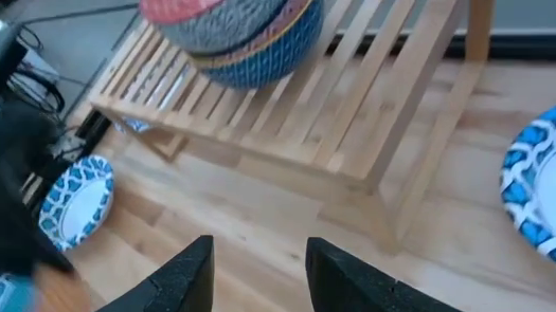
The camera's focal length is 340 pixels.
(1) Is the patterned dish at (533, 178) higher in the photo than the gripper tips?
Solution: Yes
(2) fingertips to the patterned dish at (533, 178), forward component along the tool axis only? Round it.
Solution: 0.19 metres
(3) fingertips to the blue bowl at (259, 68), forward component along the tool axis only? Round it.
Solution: 0.18 metres
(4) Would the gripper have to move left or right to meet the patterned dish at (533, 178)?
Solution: Right
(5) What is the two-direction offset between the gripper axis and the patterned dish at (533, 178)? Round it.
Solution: 0.26 metres to the right and 0.04 metres down
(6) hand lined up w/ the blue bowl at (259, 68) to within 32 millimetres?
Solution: No
